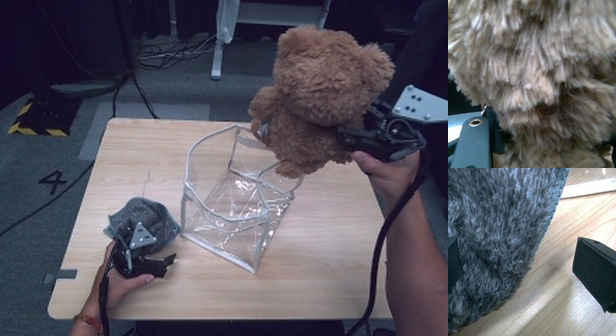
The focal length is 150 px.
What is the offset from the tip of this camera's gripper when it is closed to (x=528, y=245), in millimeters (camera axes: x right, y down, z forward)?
(6, -5, -32)

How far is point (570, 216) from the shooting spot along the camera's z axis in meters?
0.151

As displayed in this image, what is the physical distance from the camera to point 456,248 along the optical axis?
85 mm

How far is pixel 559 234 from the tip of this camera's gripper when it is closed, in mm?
47

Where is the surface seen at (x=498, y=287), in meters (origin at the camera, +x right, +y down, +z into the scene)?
(-0.021, 0.021, 0.090)

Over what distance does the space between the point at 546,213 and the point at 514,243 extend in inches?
0.84

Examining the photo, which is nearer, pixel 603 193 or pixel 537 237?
pixel 537 237

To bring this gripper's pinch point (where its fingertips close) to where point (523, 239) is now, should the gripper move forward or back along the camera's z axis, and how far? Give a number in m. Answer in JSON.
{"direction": "back", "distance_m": 0.034}

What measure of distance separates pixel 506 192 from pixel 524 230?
2.1 centimetres

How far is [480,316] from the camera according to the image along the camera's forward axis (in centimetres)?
8.9

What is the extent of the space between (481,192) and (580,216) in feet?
0.333

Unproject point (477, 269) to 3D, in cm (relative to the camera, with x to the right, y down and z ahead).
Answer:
(-3.5, 1.1, 9.5)

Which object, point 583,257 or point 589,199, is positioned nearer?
point 583,257

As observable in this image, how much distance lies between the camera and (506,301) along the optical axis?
9.4cm

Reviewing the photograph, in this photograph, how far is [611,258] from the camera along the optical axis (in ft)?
0.267

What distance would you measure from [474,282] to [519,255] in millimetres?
39

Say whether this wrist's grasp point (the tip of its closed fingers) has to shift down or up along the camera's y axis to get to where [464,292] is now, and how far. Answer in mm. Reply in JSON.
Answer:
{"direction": "down", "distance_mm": 23}

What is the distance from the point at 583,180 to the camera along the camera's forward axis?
0.170 m

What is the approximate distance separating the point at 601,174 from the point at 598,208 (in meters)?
0.046

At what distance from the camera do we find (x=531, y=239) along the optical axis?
78 mm

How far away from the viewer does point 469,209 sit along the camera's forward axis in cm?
9.2

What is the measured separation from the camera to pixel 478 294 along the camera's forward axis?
0.093 meters

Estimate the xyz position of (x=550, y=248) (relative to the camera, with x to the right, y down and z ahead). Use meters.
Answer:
(0.015, -0.003, 0.133)

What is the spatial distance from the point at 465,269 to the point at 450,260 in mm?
15
